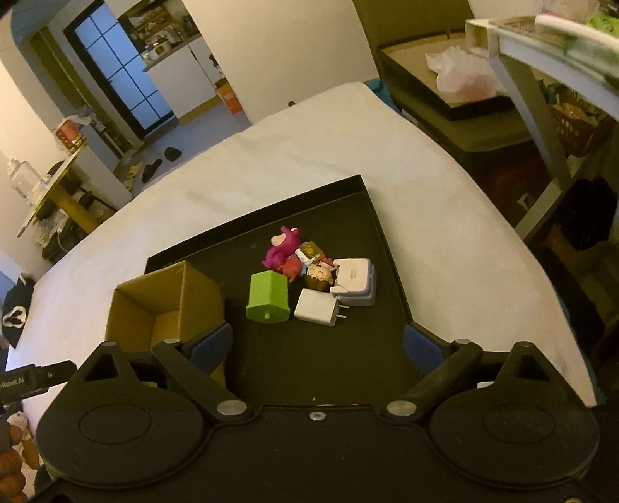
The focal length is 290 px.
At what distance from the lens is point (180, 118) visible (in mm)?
2331

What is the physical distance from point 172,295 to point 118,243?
424 millimetres

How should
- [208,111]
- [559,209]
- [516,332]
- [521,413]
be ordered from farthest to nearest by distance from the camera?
[208,111] > [559,209] > [516,332] > [521,413]

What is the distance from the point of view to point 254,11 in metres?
1.033

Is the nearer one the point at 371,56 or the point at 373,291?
the point at 373,291

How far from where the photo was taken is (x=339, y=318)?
0.322m

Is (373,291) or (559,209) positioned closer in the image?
(373,291)

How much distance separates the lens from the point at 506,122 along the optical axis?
1.410 ft

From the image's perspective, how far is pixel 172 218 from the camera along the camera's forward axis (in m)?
0.586

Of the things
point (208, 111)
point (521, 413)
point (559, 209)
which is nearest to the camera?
point (521, 413)

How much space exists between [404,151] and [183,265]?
1.219ft

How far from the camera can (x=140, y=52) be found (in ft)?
6.319

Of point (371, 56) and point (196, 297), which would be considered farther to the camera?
point (371, 56)

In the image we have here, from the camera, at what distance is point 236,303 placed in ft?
1.245

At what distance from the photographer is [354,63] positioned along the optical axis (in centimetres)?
139.4

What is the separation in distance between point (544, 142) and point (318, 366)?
47.0cm

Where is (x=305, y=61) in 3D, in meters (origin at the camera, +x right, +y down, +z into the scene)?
(-0.070, -1.065, 1.329)

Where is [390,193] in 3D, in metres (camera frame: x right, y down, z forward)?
(0.103, -0.088, 0.398)

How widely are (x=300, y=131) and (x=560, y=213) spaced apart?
62.2 cm

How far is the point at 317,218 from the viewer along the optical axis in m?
0.414

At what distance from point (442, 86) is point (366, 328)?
487mm

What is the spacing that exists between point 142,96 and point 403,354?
3.409 m

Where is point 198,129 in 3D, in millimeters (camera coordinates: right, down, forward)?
(-1003, -1054, 2103)
